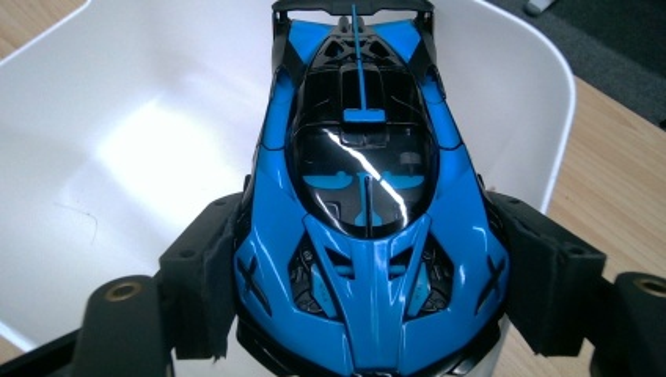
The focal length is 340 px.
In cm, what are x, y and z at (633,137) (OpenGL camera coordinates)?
(27.8, 4.7, -31.3)

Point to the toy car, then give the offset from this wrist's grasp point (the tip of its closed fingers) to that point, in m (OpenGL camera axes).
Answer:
(366, 204), offset (-0.001, 0.003, 0.039)

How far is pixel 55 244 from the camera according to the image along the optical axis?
0.229 m

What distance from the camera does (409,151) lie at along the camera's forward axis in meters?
0.078

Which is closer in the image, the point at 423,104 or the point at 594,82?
the point at 423,104

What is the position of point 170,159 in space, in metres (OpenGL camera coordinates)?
(-0.124, 0.022, -0.260)

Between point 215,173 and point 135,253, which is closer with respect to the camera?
point 135,253

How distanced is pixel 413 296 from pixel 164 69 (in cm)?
27.8

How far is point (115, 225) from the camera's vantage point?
23.9 centimetres

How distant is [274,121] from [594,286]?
75mm

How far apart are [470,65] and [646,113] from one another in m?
1.515

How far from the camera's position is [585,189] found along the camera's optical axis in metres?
0.285

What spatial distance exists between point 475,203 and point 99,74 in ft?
0.835

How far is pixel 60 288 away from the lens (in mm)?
217

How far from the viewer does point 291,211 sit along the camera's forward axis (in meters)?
0.075

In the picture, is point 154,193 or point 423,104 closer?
point 423,104

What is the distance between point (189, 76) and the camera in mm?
281

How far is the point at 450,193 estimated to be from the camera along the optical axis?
0.076 metres
